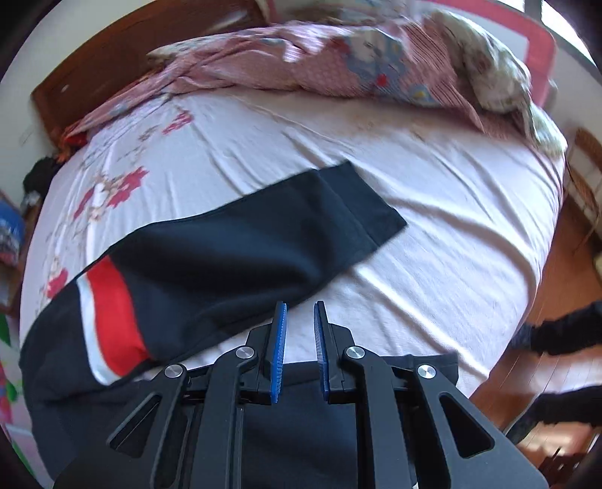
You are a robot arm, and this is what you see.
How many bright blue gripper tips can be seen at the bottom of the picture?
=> two
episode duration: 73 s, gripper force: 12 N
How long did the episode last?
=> 73 s
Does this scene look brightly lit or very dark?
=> brightly lit
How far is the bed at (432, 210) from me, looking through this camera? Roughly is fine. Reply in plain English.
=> I'd estimate 24 centimeters.
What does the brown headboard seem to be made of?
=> wood
